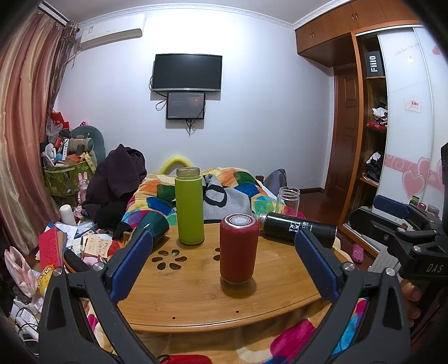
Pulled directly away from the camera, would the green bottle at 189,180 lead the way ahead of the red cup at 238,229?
Yes.
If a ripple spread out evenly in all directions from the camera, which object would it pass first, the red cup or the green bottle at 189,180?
The red cup.
